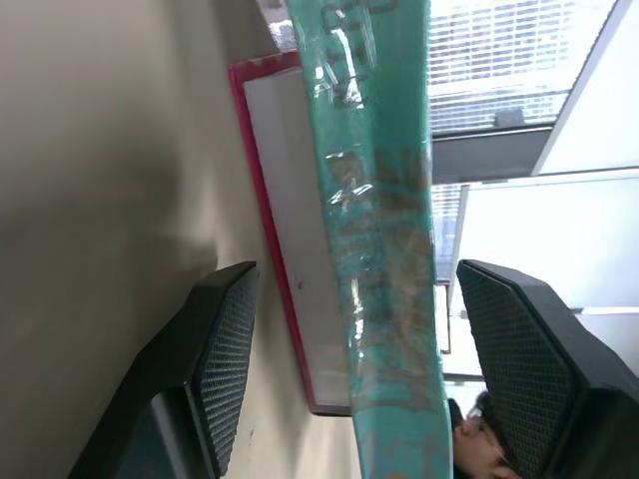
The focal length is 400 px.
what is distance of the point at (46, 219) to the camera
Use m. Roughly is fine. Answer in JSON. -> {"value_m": 0.06}
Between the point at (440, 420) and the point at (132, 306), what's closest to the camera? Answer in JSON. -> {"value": "point at (132, 306)"}
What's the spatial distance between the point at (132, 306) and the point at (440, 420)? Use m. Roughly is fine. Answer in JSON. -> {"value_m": 0.10}
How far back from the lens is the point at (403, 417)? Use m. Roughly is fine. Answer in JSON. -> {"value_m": 0.12}
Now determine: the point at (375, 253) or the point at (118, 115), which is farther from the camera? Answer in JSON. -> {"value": "point at (375, 253)"}
